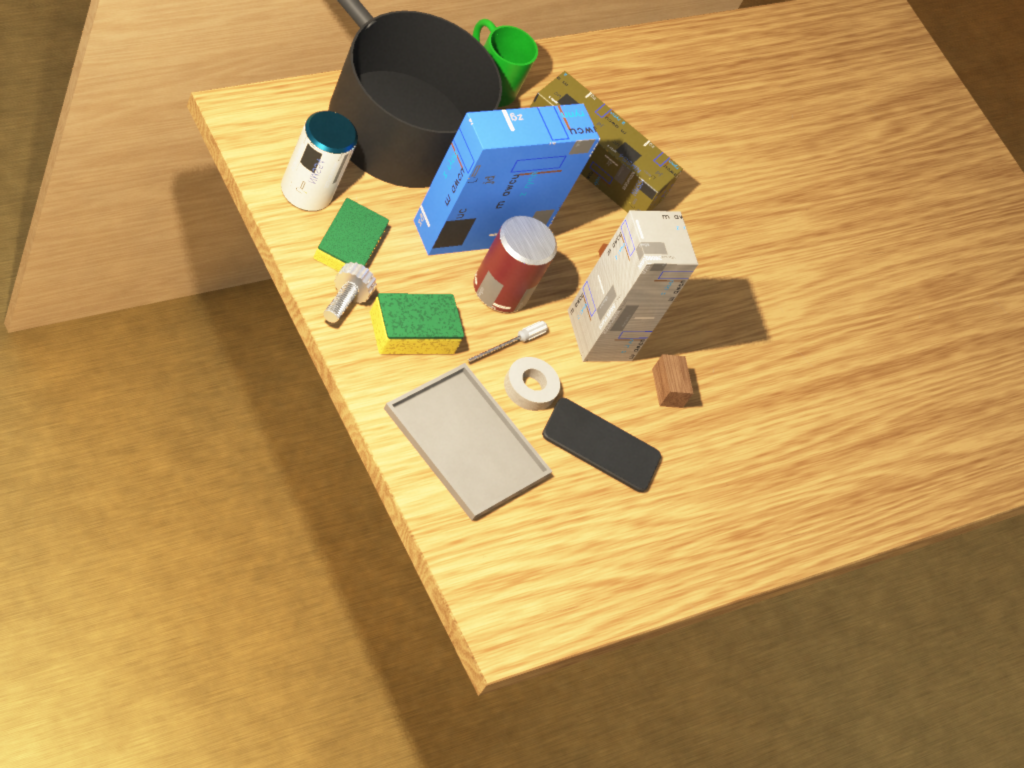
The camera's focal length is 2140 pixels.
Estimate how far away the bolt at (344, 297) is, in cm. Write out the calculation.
Actual span ≈ 8.1 cm
Opposite edges: (327, 320), (366, 268)
Apparent span = √((366 - 327)² + (320 - 268)²) = 65 px
Depth = focal length · actual span / apparent span = 2140 · 8.1 / 65 = 266.7 cm
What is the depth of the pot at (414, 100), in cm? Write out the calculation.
Actual span ≈ 23.1 cm
Opposite edges: (407, 187), (422, 12)
Apparent span = √((422 - 407)² + (187 - 12)²) = 176 px
Depth = focal length · actual span / apparent span = 2140 · 23.1 / 176 = 280.9 cm
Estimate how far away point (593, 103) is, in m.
2.84
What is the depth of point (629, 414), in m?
2.65
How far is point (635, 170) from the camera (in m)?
2.79
